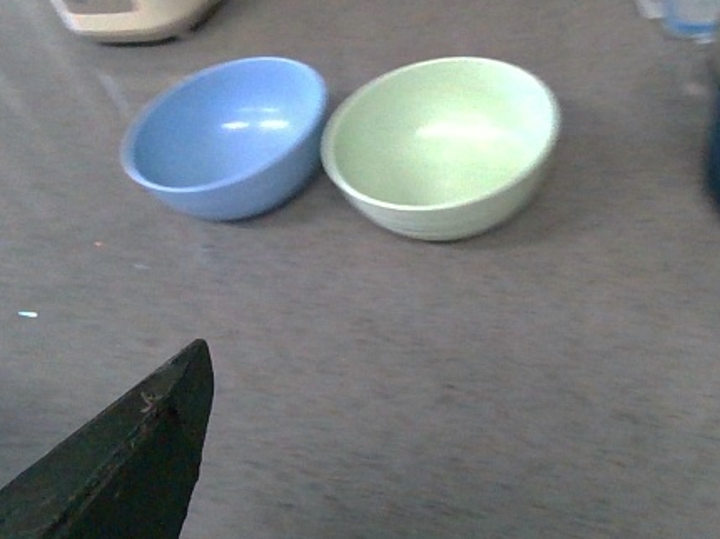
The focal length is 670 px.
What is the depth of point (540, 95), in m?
0.397
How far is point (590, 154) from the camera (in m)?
0.401
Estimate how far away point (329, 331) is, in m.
0.377
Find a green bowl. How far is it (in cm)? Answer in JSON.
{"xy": [441, 144], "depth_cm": 42.3}
